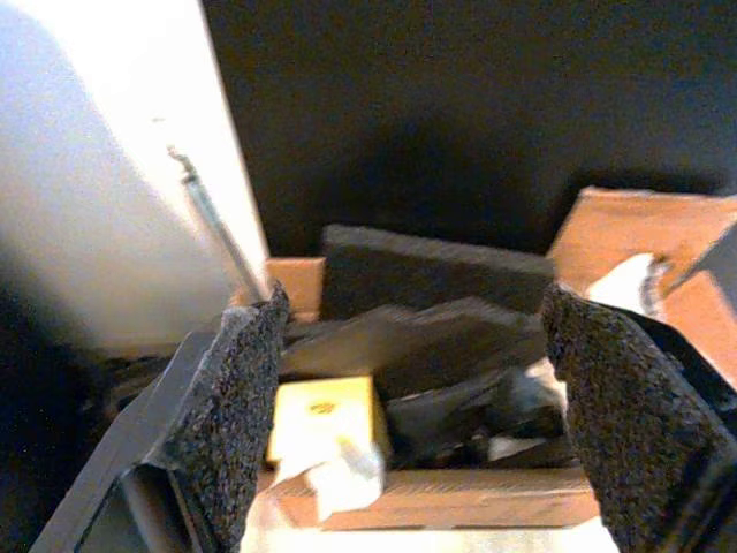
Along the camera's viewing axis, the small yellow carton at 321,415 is 0.442 meters out.
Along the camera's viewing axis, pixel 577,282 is 0.478 meters out.
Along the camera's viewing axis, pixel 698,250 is 0.440 meters out.
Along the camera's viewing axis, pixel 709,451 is 0.061 meters out.
